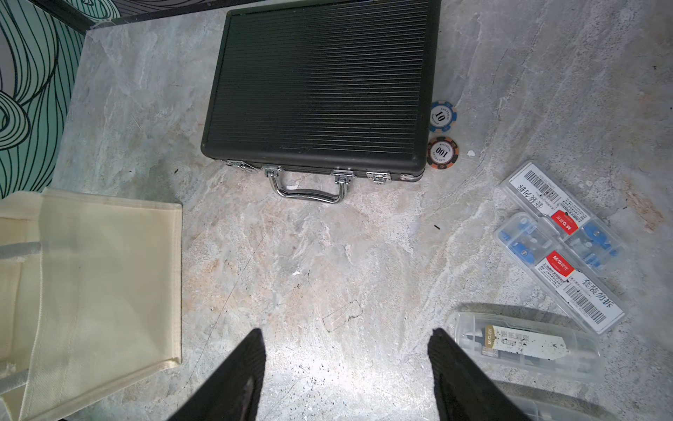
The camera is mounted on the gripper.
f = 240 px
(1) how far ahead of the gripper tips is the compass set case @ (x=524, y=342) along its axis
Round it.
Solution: About 4 in.
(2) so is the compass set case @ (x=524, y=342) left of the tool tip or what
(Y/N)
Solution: N.
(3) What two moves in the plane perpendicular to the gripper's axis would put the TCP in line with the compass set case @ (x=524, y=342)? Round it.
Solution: 8 in right; 6 in down.
